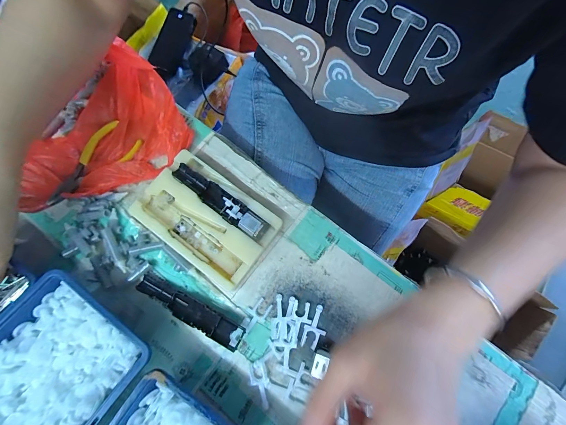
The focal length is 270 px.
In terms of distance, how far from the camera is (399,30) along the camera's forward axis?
0.617 feet

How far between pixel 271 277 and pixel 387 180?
23.7cm

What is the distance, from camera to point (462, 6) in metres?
0.160

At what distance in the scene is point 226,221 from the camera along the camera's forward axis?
276 millimetres

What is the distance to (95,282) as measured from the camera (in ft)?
0.901

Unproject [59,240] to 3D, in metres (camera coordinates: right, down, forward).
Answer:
(-0.241, 0.030, 0.288)

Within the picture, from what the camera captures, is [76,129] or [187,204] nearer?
[187,204]

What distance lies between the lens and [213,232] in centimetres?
27.3

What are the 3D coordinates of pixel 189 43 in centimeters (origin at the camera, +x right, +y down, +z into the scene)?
(-24.3, -43.9, 69.5)

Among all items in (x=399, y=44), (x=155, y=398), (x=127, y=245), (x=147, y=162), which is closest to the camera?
(x=399, y=44)

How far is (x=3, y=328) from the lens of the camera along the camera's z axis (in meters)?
0.223

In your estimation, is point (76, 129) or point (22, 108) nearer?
point (22, 108)

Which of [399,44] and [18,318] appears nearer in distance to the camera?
[399,44]

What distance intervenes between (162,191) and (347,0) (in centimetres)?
23.5

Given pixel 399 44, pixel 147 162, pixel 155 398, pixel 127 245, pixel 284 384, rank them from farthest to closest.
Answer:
pixel 147 162 → pixel 127 245 → pixel 284 384 → pixel 155 398 → pixel 399 44

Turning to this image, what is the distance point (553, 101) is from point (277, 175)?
25.8 cm

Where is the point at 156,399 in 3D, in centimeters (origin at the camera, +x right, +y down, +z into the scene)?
(-10.5, 15.6, 22.2)

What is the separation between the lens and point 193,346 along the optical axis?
0.264 meters

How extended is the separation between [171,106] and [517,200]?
34.8 cm

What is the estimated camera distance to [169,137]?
302 mm

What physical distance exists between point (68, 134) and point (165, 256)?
18.6 centimetres

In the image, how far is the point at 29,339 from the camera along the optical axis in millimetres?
231

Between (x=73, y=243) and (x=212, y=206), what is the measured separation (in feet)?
0.502
